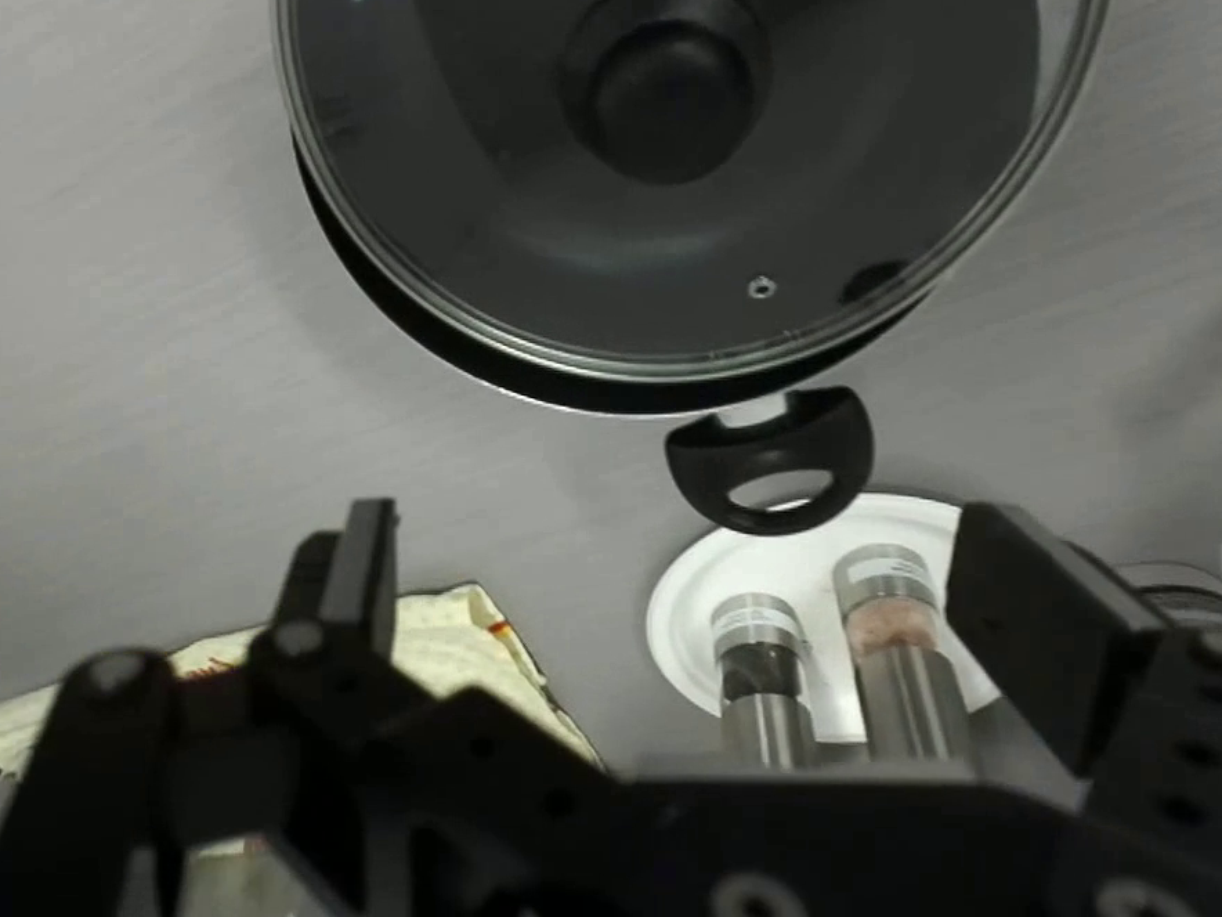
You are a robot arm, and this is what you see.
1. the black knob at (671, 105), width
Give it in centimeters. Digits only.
4.5
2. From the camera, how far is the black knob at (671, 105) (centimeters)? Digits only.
28.1
